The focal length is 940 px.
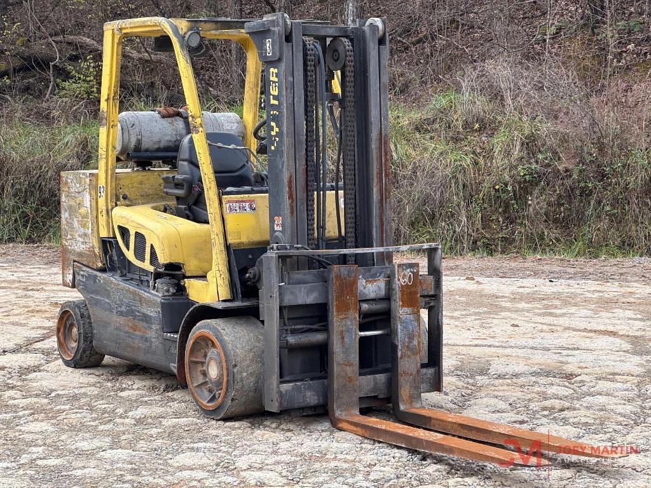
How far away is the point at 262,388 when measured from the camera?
17.7 ft

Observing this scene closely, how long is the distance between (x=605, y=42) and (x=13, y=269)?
36.4 feet

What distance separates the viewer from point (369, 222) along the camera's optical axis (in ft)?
18.7

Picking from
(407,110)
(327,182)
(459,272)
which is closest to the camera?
(327,182)

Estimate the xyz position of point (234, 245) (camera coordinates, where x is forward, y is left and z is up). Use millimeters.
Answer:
(5625, 544, -9)

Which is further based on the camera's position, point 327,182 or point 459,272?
point 459,272

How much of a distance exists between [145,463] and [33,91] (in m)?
17.0

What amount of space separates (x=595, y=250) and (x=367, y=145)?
8502 millimetres

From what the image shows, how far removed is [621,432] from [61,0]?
18.1m

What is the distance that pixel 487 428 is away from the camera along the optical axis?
482 centimetres

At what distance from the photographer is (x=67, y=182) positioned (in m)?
7.14

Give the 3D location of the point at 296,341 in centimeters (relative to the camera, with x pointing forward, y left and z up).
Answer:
(522, 16, -54)

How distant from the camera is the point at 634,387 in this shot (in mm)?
6227

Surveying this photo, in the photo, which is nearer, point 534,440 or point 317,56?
point 534,440

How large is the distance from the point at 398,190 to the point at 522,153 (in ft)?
6.36

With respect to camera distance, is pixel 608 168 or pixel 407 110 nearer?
pixel 608 168

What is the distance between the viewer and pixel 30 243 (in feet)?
53.0

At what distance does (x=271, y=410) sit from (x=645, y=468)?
1970 mm

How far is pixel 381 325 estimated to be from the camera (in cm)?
558

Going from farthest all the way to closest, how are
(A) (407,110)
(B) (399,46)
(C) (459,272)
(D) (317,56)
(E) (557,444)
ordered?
(B) (399,46) → (A) (407,110) → (C) (459,272) → (D) (317,56) → (E) (557,444)

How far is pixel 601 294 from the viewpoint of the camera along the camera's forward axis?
33.2 feet

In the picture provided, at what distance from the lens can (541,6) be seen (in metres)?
19.0

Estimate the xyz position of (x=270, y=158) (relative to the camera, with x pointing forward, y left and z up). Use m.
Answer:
(5.43, 0.32, 0.49)
